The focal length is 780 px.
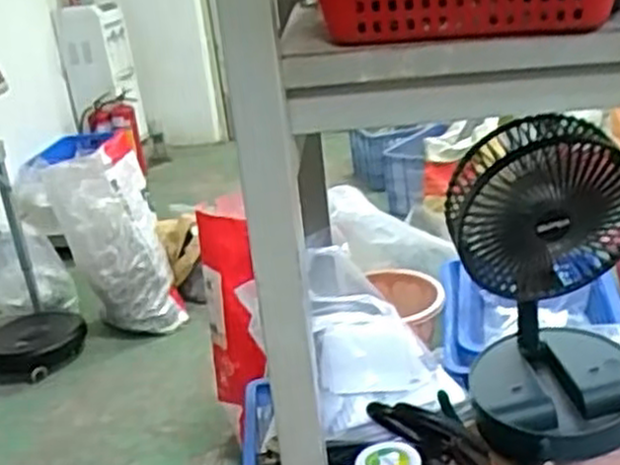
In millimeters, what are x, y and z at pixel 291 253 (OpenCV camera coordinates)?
(-11, 13, 479)

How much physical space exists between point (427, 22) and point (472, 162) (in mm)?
183

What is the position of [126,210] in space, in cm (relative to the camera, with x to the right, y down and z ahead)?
(-54.5, -6.6, 236.3)

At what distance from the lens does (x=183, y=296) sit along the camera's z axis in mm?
2577

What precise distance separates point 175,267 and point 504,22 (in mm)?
2109

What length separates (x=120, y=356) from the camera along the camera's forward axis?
2441 millimetres

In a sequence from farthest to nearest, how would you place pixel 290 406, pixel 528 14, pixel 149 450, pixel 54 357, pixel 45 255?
pixel 45 255, pixel 54 357, pixel 149 450, pixel 290 406, pixel 528 14

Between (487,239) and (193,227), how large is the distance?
1864 millimetres

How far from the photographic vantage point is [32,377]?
2316 mm

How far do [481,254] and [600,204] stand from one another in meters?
0.11

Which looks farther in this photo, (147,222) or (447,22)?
(147,222)

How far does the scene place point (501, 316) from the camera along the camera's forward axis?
1007 millimetres

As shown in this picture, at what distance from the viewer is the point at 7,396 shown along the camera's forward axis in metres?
2.28

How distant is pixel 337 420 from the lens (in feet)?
2.35

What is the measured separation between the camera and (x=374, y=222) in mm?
1047

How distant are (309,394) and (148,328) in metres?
2.01

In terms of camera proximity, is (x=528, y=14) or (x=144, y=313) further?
(x=144, y=313)

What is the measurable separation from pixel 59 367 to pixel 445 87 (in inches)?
83.19

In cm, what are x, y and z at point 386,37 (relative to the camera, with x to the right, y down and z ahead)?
(4.6, -11.9, 46.8)

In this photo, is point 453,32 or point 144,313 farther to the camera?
point 144,313

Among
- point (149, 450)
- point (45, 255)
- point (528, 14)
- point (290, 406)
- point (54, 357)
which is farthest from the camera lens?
point (45, 255)

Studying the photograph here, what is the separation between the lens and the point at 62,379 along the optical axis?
2.35 metres

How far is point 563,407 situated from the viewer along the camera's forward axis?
28.37 inches
